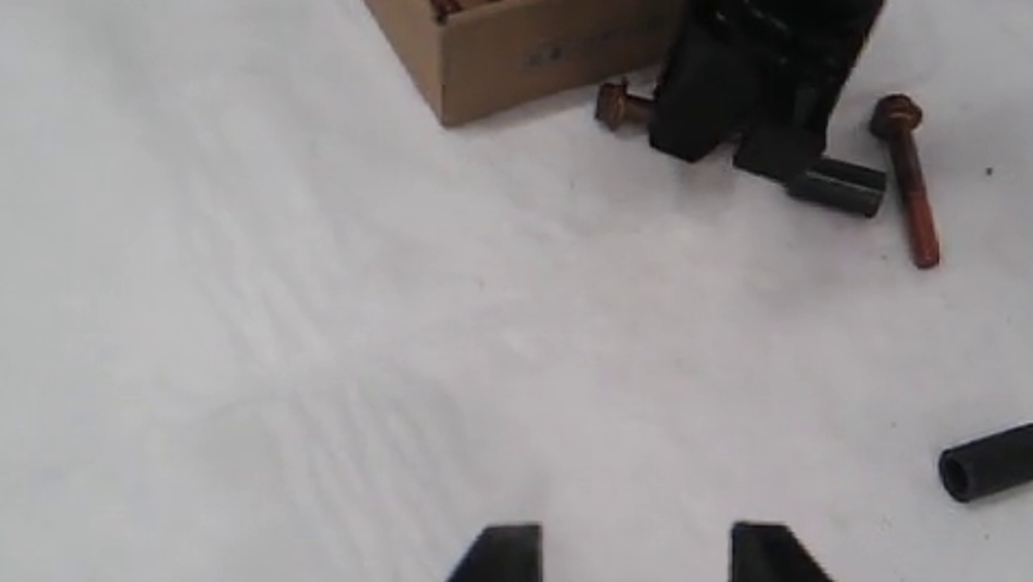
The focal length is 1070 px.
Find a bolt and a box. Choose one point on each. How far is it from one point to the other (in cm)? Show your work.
Bolt: pixel (894, 123), depth ≈ 41.3 cm
Box: pixel (497, 57), depth ≈ 37.6 cm
Offset in the image plane ≈ 14.9 cm
Depth offset = 41.3 − 37.6 = 3.7 cm
Total distance = √(offset in the image plane² + depth offset²) = √(14.9² + 3.7²) = 15.4 cm
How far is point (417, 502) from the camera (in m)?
0.319
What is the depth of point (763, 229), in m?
0.394
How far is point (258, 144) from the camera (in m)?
0.381
